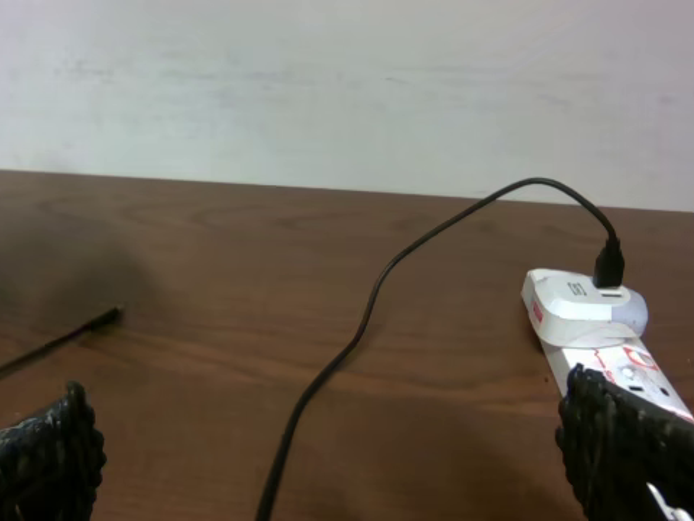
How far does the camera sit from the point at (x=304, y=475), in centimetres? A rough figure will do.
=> I'd estimate 26 cm.
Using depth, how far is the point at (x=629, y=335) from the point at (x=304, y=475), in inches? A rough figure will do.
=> Straight line: 9 in.
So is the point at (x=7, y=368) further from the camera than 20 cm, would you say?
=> yes
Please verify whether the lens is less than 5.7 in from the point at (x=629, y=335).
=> no
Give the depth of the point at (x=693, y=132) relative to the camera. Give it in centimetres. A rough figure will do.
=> 55 cm or so.
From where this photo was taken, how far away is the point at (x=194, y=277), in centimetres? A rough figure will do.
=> Estimated at 43 cm.
